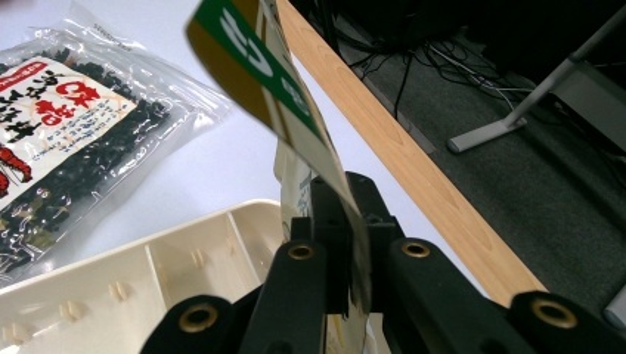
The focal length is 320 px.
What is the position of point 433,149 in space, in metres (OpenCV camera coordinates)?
(0.504, -0.114, 1.339)

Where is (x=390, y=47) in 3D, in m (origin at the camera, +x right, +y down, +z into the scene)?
(0.389, -0.645, 1.598)

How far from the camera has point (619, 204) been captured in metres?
1.393

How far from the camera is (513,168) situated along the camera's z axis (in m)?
1.375

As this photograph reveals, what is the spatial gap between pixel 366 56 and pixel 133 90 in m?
1.487

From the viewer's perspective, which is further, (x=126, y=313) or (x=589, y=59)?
(x=589, y=59)

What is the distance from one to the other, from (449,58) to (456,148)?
26.58 inches

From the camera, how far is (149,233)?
235mm

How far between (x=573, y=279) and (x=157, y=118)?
1.429 metres

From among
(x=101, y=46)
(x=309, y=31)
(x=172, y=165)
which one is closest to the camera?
(x=172, y=165)

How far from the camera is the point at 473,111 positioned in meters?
1.536

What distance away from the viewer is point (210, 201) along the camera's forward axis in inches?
10.24

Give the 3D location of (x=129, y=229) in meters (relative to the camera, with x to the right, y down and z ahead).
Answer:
(-0.134, 0.038, 0.233)

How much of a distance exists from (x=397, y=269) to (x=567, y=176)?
1.761 m

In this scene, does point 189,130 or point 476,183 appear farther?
point 476,183

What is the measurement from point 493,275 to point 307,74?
0.934 feet

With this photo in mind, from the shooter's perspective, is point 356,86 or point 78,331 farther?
point 356,86

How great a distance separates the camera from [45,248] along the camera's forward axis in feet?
0.663

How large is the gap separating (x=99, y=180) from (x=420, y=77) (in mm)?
1606

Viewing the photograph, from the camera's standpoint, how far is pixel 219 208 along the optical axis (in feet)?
0.846

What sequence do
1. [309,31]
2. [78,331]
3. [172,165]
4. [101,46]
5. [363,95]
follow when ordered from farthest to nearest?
[309,31], [363,95], [101,46], [172,165], [78,331]

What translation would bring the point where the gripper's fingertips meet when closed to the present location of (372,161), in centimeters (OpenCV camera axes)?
(5.1, -2.2, 21.0)

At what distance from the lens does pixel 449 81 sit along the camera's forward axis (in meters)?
1.634

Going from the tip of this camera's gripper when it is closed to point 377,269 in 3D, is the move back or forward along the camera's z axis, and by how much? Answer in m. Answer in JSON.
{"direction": "back", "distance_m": 0.037}

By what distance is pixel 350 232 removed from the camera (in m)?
0.078

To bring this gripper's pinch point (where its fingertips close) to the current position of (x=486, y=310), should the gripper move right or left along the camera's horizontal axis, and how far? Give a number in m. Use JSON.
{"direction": "right", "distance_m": 0.020}

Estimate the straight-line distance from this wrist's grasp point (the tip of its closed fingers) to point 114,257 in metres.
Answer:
0.140
